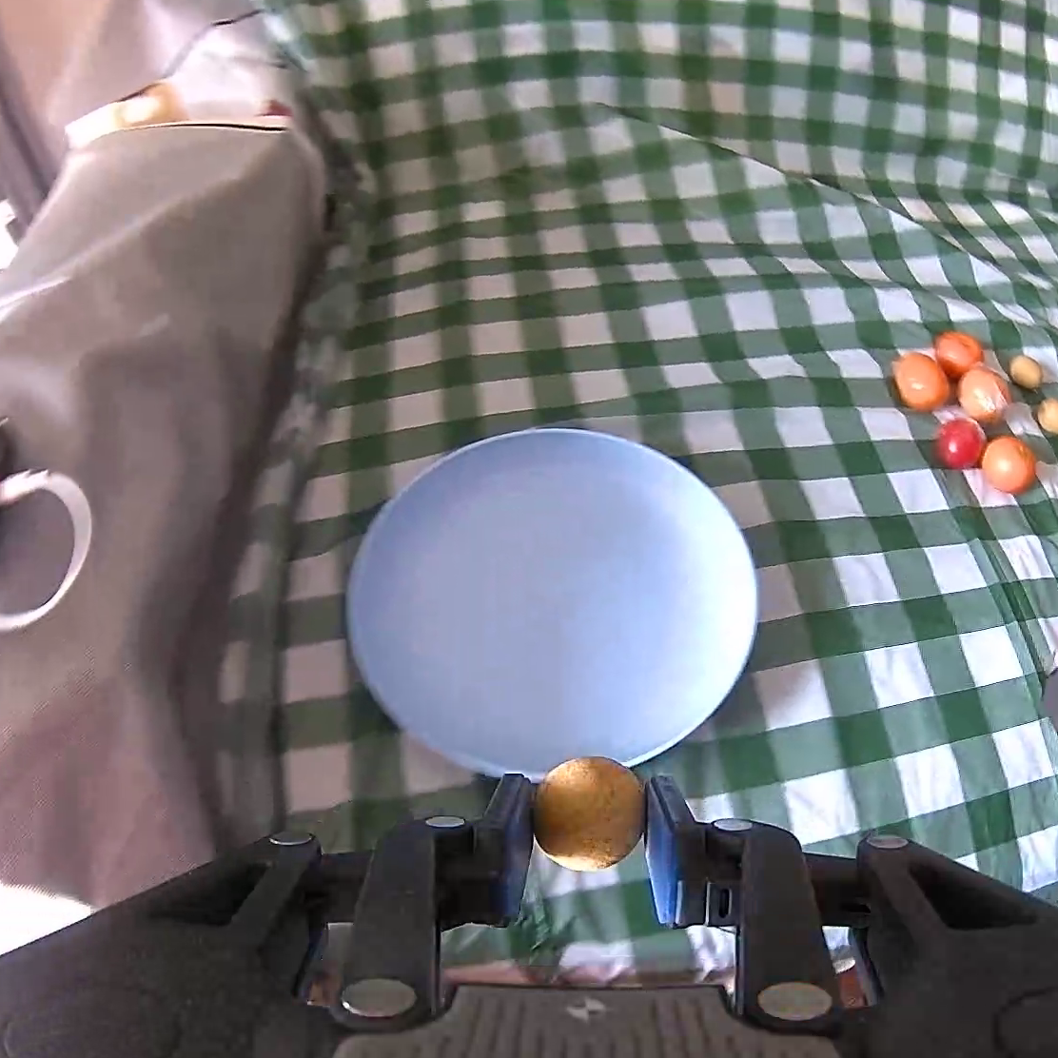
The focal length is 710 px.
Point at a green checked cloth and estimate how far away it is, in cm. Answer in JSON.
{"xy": [803, 225], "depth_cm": 51.3}
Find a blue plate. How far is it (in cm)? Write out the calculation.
Pixel: (551, 596)
Edges: (348, 623), (755, 578)
Size in pixels = √((755 − 348)² + (623 − 578)²) = 409 px
True size ≈ 19.9 cm
Distance from the camera = focal length × true size / size in pixels = 710 × 19.9 / 409 = 34.5 cm
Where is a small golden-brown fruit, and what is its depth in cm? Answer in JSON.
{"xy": [589, 814], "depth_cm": 13.0}
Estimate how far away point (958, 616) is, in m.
0.36
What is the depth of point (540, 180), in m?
0.53
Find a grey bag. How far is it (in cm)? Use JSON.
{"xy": [118, 367], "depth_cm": 27.1}
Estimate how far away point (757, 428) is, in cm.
42.4
